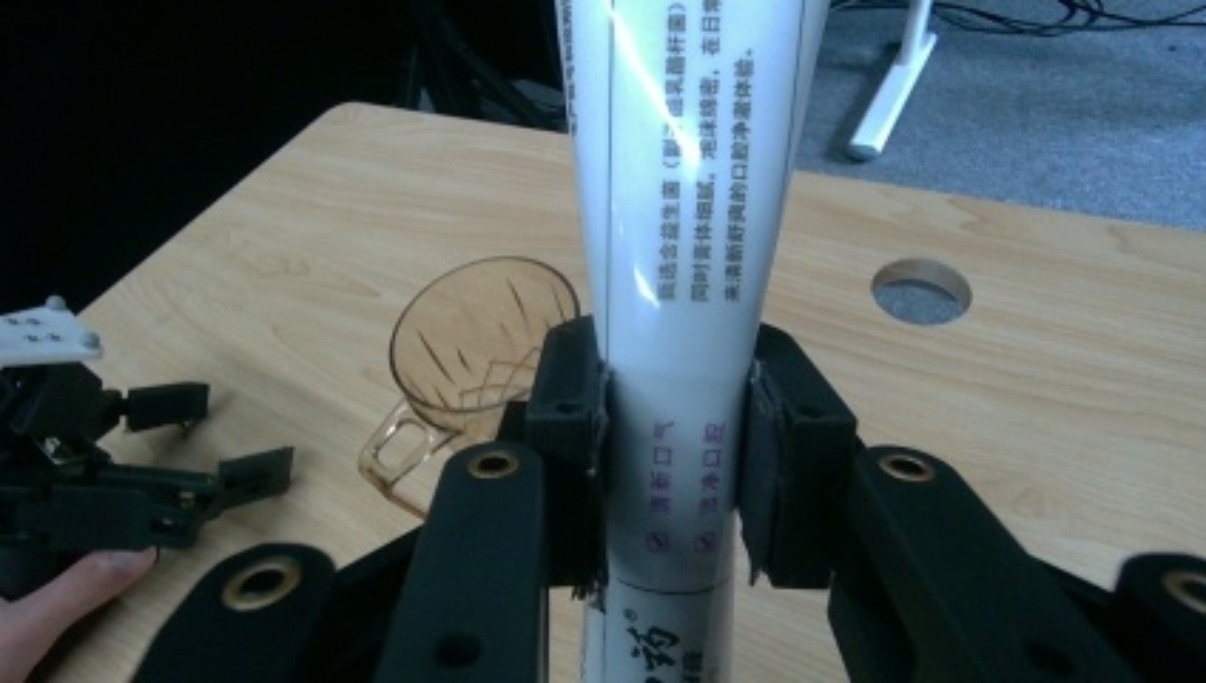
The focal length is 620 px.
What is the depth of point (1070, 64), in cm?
137.4
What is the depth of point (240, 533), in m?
0.32
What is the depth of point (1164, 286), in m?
0.31
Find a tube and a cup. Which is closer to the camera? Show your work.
Tube: pixel (692, 214), depth: about 7.7 cm
Cup: pixel (479, 354), depth: about 29.9 cm
Depths: 7.7 < 29.9
Closer to the camera: tube
